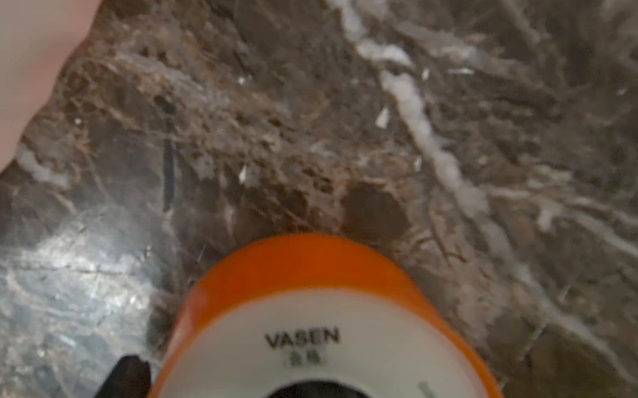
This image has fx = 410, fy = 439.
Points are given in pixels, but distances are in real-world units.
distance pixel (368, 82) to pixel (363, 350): 51 mm.
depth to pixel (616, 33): 101 mm.
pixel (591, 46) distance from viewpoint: 101 mm.
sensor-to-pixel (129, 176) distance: 92 mm.
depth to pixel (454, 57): 97 mm.
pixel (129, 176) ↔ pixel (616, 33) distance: 111 mm.
